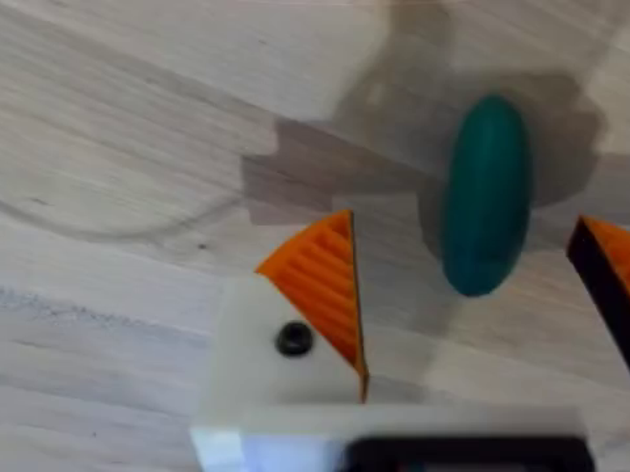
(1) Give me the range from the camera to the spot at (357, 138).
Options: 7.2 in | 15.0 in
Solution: 7.2 in
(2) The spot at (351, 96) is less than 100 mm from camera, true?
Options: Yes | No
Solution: No
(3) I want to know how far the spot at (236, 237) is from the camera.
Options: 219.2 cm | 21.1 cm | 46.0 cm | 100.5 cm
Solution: 21.1 cm
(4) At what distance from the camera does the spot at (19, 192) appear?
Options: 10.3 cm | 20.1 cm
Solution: 20.1 cm
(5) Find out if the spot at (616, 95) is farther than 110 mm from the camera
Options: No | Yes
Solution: Yes
